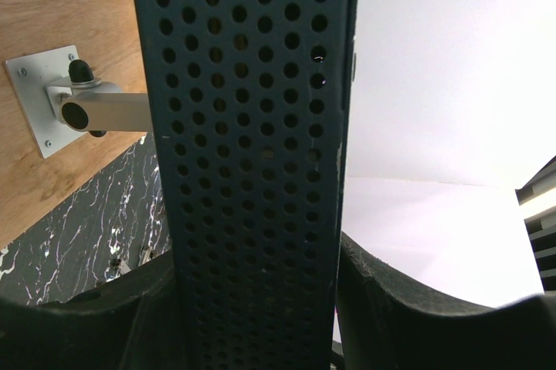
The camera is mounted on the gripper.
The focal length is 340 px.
**What is the projected distance from the fingertips to the metal bracket @ 34,69 along the approach direction in centimetres? A rough figure will do. Just the number.**
22

**What side-to-side motion aligns the claw with the metal bracket @ 34,69 in centimetres? A rough figure will do. Just the number. Use signs: + is right.**
-24

